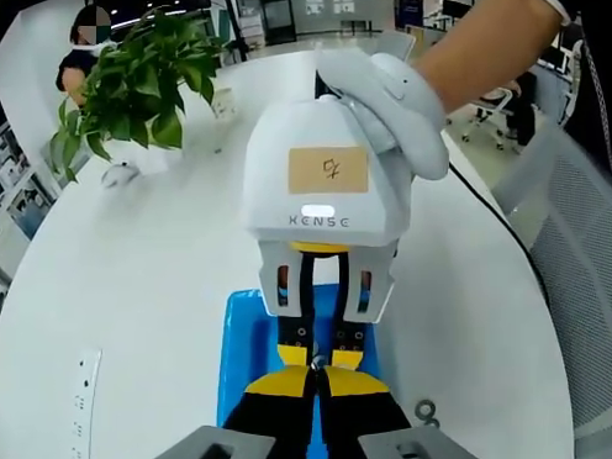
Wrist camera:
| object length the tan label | 0.026 m |
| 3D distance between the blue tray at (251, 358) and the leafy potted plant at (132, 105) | 0.439 m |
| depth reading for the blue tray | 0.227 m |
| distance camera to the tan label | 0.083 m |
